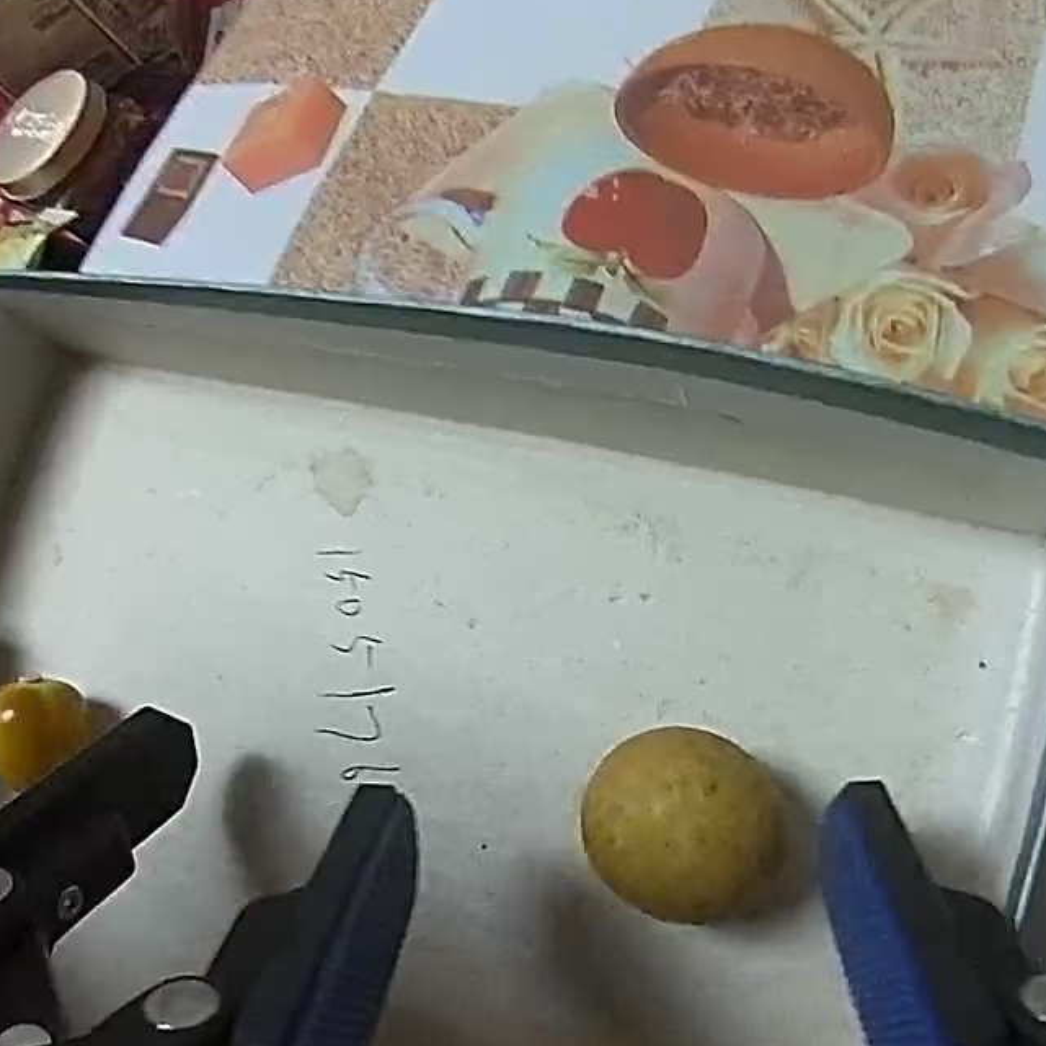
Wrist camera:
Q1. The white box tray at pixel (478, 367) doesn't move. Which way, right or left, does the tan longan need to travel in the image to reach it?
A1. Left

Q2. Check this for me: is the tan longan wider than 4 centimeters?
A2. No

Q3. Which way does the white box tray at pixel (478, 367) have to go in the picture to reach the tan longan? Up or down?
A3. Down

